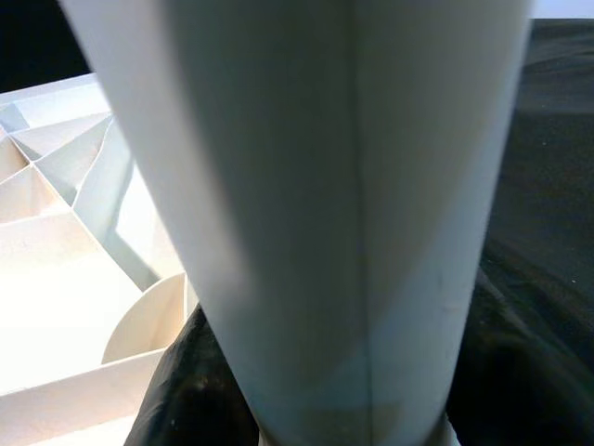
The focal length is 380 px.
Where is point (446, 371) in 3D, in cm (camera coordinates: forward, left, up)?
(6.0, -2.4, -2.4)

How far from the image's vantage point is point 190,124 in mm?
47

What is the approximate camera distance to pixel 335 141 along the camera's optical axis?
0.148 feet

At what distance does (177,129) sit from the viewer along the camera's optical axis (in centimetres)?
4.9

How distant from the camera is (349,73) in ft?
0.14

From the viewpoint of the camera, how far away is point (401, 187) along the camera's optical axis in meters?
0.05

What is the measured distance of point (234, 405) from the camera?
0.06 m

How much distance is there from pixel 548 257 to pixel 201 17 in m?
0.24

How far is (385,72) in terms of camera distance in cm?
4.3

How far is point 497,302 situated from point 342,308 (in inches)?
1.11

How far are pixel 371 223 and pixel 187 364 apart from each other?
0.04m

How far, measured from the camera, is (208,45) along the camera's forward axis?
4.2 centimetres

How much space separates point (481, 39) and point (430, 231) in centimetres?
2.8

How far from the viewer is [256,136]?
45 mm

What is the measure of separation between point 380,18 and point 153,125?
0.03m

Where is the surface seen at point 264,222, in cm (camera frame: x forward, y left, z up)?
(5.0, 0.4, -0.1)

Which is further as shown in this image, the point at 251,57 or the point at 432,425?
the point at 432,425

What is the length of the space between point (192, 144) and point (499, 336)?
5.4 cm

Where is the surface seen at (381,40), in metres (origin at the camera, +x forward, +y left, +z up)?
(0.042, -0.009, 0.020)
